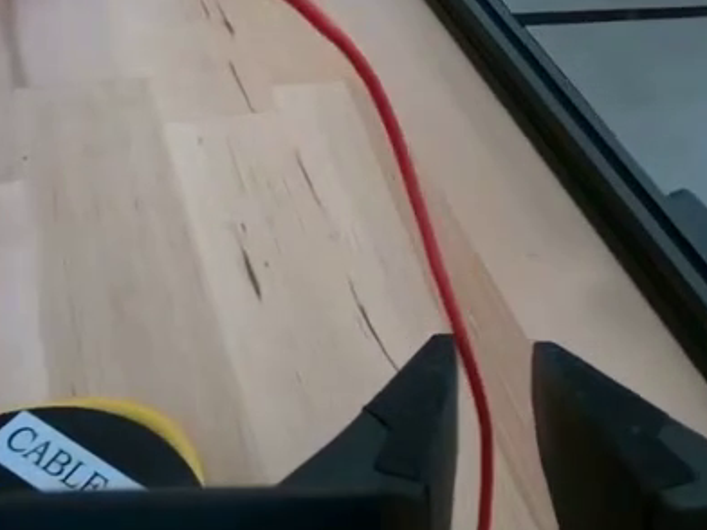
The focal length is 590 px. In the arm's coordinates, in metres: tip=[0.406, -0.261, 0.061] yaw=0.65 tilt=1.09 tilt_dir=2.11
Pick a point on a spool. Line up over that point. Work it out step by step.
Spool: at (33, 458)
Where the gripper would land: (433, 481)
Error right in the image ≈ -0.081 m
Error up in the image ≈ -0.015 m (measured parallel to the ground, though from here the point appears above the landing spot)
Image right, in the arm's axes = (cos(yaw), sin(yaw)) = (cos(0.65), sin(0.65)) = (0.796, 0.605)
Image up, in the arm's axes = (-sin(yaw), cos(yaw)) = (-0.605, 0.796)
Move = error right × image right + error up × image up = -0.081 × (0.796, 0.605) + (-0.015) × (-0.605, 0.796) = (-0.055, -0.061) m
Target = tip + move = (0.406, -0.261) + (-0.055, -0.061) = (0.351, -0.322) m
Distance to move = √((-0.055)² + (-0.061)²) = 0.082 m
Lined up already (within 0.02 m)? 0.082 ≥ 0.02, so no
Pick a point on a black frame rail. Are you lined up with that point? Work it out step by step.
Black frame rail: at (619, 206)
Where the gripper would land: (433, 481)
Error right in the image ≈ 0.064 m
Error up in the image ≈ 0.097 m
Image right, in the arm's axes = (cos(yaw), sin(yaw)) = (cos(0.65), sin(0.65)) = (0.796, 0.605)
Image up, in the arm's axes = (-sin(yaw), cos(yaw)) = (-0.605, 0.796)
Move = error right × image right + error up × image up = 0.064 × (0.796, 0.605) + 0.097 × (-0.605, 0.796) = (-0.008, 0.116) m
Target = tip + move = (0.406, -0.261) + (-0.008, 0.116) = (0.398, -0.145) m
Distance to move = √((-0.008)² + 0.116²) = 0.116 m
Lined up (within 0.02 m)? 0.116 ≥ 0.02, so no
